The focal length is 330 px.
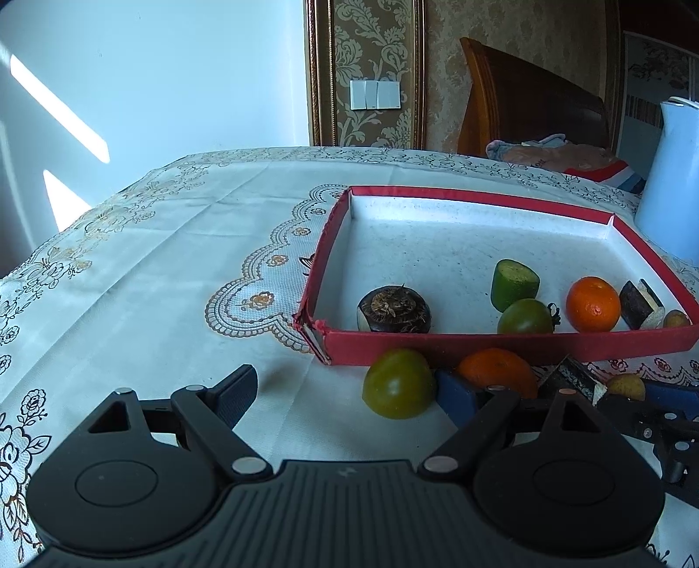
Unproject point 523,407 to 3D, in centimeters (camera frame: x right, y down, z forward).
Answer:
(5.5, 3.6, 8.6)

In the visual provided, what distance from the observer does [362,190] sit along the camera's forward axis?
302 mm

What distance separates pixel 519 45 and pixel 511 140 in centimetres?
56.3

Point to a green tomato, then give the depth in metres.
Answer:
(399, 383), 0.136 metres

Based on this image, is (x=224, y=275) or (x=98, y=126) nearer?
(x=224, y=275)

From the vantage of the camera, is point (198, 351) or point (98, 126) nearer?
point (198, 351)

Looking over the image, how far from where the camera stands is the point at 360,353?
0.166 metres

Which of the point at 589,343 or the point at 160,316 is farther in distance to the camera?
the point at 160,316

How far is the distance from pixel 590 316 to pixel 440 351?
118 mm

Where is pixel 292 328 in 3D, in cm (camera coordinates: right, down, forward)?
(-3.4, 2.4, 20.3)

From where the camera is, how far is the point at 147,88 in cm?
58.9

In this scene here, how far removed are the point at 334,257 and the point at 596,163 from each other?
159.3 cm

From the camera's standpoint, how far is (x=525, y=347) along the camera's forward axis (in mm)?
153

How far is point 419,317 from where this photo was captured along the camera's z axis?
0.573ft

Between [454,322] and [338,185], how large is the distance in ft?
0.891

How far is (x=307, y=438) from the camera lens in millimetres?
142

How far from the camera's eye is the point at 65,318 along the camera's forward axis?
0.207 m

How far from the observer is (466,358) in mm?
150
